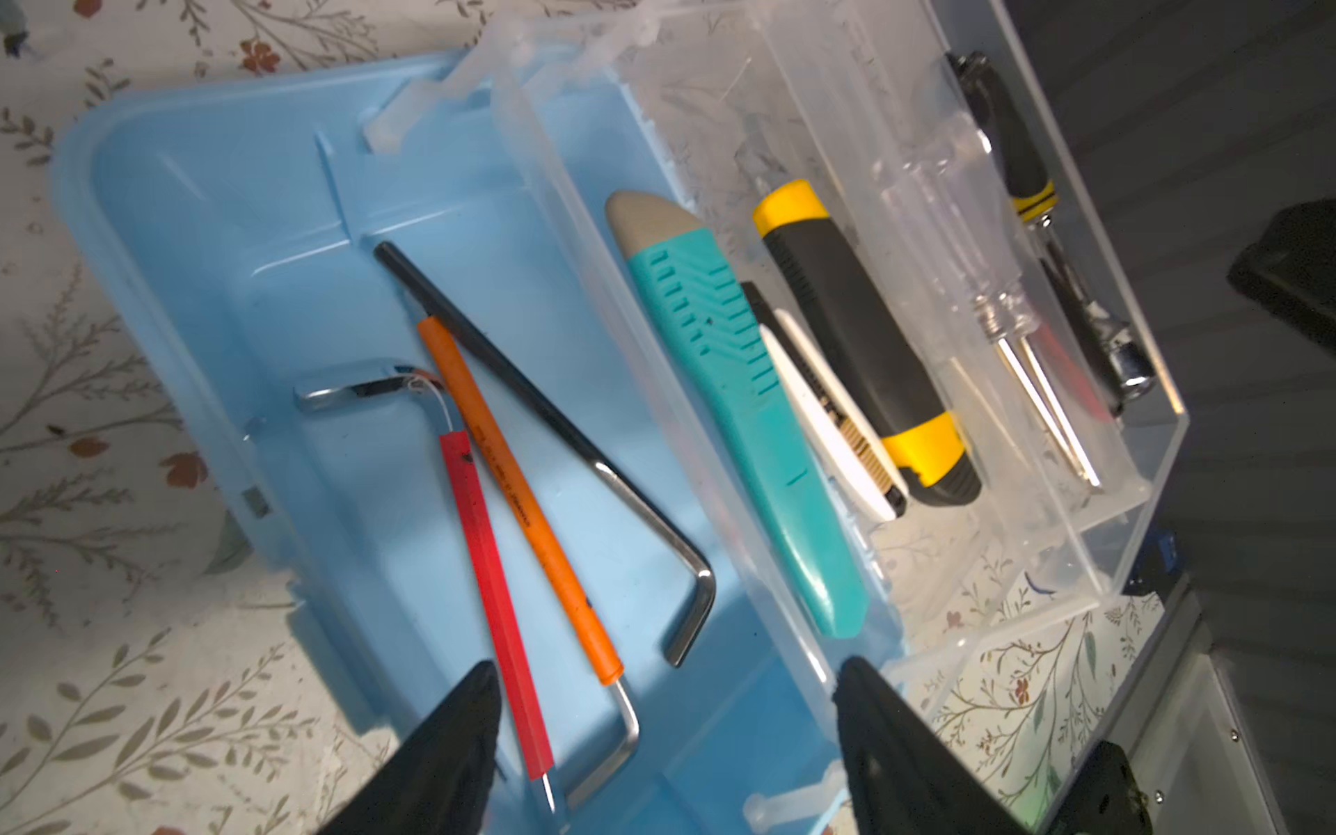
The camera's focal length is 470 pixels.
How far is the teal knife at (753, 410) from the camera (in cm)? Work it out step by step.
True size ~ 15.7 cm
Endpoints: (637, 192), (863, 618)
Size in the image = sqrt((863 - 637)**2 + (618 - 192)**2) = 482 px
Depth = focal length * true size / size in the image = 470 * 15.7 / 482 = 15.3 cm
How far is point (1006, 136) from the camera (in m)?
0.186
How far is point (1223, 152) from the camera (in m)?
0.353
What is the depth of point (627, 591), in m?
0.215
